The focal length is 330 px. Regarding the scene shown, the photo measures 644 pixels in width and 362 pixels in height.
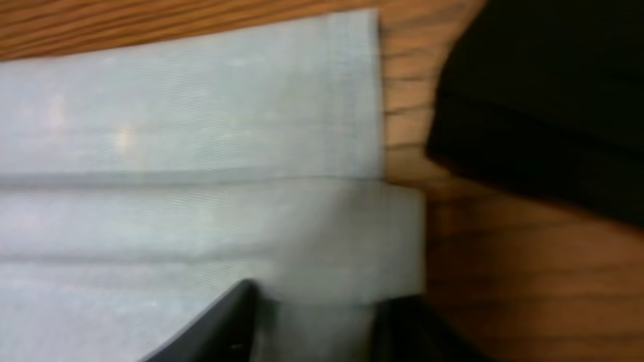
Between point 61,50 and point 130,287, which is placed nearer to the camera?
point 130,287

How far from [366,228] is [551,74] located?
0.200 ft

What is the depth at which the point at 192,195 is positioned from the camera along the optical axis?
0.11 metres

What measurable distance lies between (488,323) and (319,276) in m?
0.05

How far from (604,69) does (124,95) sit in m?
0.14

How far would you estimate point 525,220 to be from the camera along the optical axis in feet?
0.30

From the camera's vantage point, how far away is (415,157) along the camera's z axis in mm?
99

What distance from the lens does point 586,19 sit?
0.08 metres

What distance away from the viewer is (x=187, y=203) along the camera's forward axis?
10.8 centimetres

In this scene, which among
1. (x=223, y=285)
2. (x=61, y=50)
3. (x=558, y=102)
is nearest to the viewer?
(x=558, y=102)

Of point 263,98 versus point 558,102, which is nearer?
point 558,102

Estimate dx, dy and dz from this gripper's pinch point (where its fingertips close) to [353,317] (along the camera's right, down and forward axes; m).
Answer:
(0.010, 0.004, -0.003)

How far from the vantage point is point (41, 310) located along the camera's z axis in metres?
0.12

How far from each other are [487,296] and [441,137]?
0.155ft

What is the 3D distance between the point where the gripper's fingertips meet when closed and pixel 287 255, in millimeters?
15

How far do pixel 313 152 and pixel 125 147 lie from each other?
6.9 cm

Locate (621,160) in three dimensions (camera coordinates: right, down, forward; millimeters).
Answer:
(73, -5, 78)

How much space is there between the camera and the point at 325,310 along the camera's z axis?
0.304ft

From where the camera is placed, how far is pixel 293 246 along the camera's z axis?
0.10 meters

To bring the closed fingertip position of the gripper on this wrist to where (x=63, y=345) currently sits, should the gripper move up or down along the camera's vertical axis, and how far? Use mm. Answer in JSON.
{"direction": "down", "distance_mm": 25}

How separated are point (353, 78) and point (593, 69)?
60 mm

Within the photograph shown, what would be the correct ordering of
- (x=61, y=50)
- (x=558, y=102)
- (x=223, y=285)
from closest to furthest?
(x=558, y=102) → (x=223, y=285) → (x=61, y=50)

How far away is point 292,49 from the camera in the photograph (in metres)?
0.11

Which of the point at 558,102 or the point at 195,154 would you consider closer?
the point at 558,102

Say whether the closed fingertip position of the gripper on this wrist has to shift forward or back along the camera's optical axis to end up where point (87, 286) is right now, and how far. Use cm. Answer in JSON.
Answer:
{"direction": "forward", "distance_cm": 1.9}

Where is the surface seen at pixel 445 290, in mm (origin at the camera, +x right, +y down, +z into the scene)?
(37, 32, 95)

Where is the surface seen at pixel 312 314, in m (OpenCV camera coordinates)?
(-0.002, 0.039, 0.093)
